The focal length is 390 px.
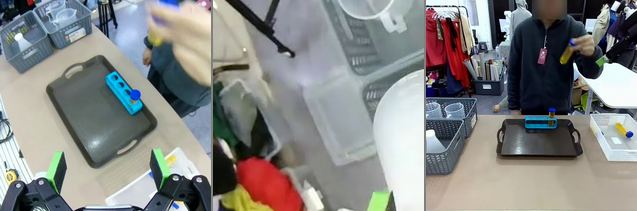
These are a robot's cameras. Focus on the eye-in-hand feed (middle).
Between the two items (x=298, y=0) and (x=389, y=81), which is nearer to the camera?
(x=389, y=81)

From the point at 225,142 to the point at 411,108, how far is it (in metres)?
1.722

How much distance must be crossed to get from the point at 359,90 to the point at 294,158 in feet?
4.278

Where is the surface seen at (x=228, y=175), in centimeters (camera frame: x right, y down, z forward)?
(-38.5, 28.8, 159.2)

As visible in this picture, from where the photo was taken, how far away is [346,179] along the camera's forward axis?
1.697m

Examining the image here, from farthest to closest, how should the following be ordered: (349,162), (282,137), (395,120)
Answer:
(282,137) > (349,162) > (395,120)

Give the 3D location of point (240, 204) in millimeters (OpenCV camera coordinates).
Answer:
(-362, 434, 1684)

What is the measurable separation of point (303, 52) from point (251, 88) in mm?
291

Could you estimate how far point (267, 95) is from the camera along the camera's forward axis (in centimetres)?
183.3

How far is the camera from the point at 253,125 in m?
1.718

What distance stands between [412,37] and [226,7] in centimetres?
151.5

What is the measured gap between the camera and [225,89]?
1812 millimetres

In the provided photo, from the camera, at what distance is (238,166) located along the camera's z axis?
1779mm

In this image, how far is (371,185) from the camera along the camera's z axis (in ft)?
5.385

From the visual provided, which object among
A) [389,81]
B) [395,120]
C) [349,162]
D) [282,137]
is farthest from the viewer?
[282,137]

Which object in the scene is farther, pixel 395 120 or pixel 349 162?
pixel 349 162

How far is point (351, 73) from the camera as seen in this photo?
0.545 metres

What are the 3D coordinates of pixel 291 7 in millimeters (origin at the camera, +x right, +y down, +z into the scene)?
(-134, -442, 1740)

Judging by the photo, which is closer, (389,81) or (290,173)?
(389,81)

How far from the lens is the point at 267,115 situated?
5.658ft

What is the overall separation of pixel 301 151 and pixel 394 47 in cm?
122.1

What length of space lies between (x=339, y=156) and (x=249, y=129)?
0.418 metres

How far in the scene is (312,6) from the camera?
5.521 feet
